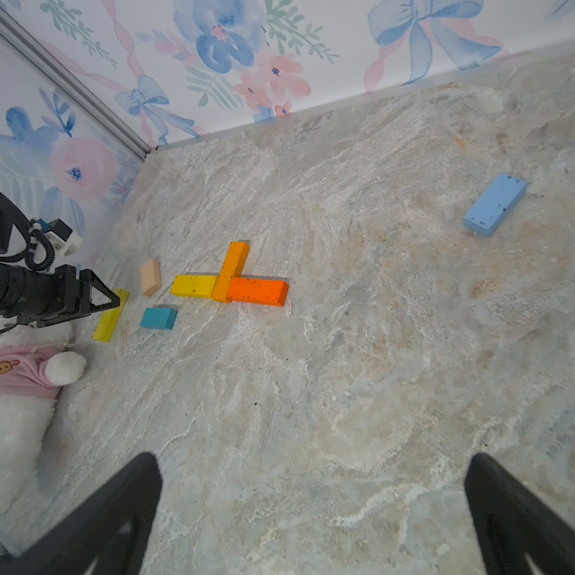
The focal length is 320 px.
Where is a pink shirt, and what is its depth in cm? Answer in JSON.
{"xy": [8, 372], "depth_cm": 49.8}
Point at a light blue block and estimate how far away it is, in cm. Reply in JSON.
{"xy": [503, 194], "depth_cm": 33.5}
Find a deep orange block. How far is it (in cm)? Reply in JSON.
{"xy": [267, 292], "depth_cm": 42.0}
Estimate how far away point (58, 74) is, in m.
0.652
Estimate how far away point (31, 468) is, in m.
0.457
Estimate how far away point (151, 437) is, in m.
0.426
